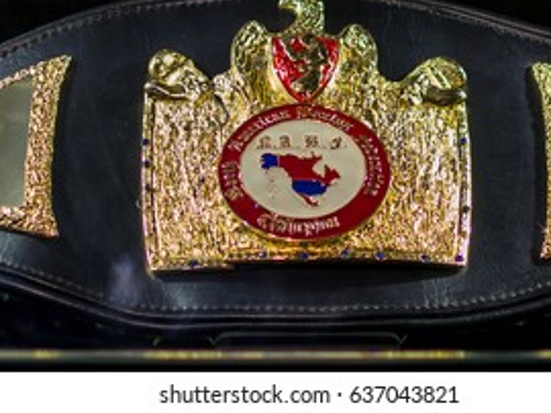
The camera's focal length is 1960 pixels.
**distance from pixel (380,31) to the championship belt near (305,166), in meters? Leave out the unit.**
0.15

**How far does the central medallion near (305,154) sit from pixel (460,80), in meters? Leave out the unit.**
0.16

**At what distance from the camera does the central medallion near (305,154) appear, in meters? Leave out the unit.**
1.64

